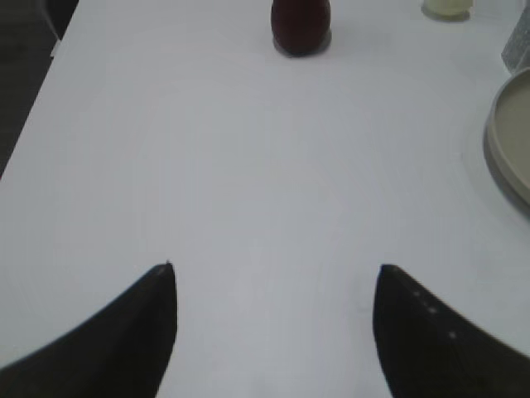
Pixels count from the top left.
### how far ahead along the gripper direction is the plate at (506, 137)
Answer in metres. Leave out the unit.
0.293

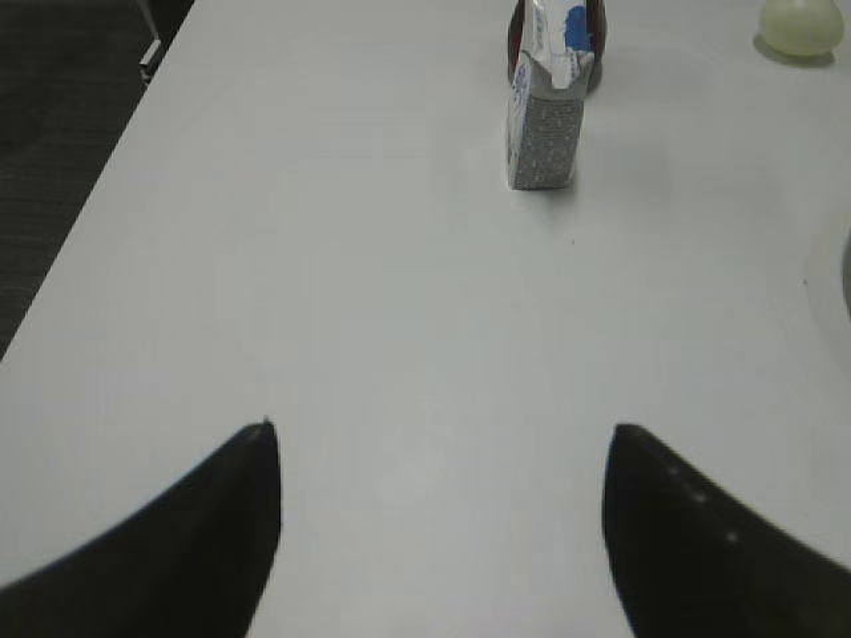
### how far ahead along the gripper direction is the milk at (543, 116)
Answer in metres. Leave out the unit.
0.284

